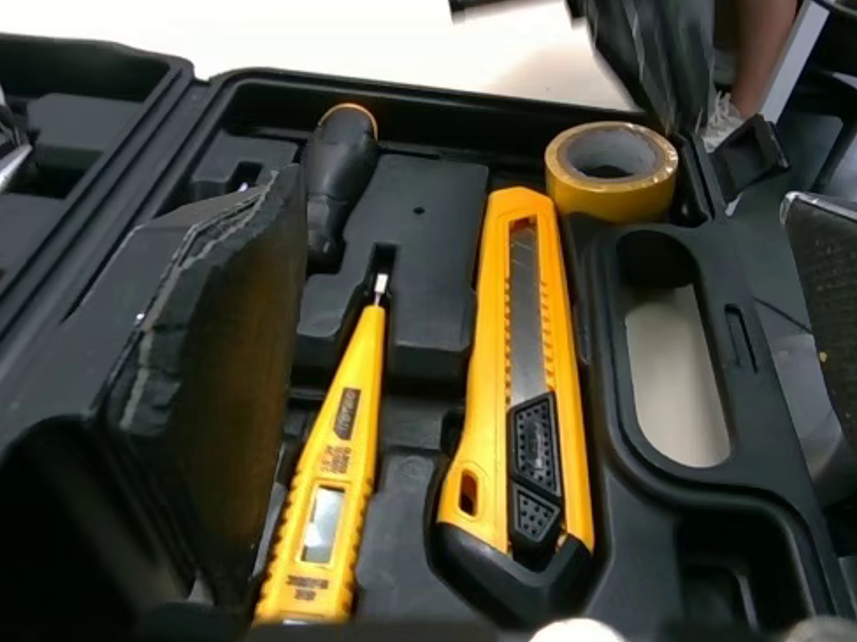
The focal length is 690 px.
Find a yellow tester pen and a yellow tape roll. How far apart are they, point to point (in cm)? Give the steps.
Yellow tester pen: pixel (311, 577), depth ≈ 13.8 cm
Yellow tape roll: pixel (612, 172), depth ≈ 25.0 cm
Gap in the image plane ≈ 12.2 cm
Depth gap = 25.0 - 13.8 = 11.2 cm
Straight-line distance = sqrt(gap in the image plane^2 + depth gap^2) = sqrt(12.2^2 + 11.2^2) = 16.6 cm
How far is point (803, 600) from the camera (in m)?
0.144
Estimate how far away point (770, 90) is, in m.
1.276
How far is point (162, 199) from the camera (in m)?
0.211
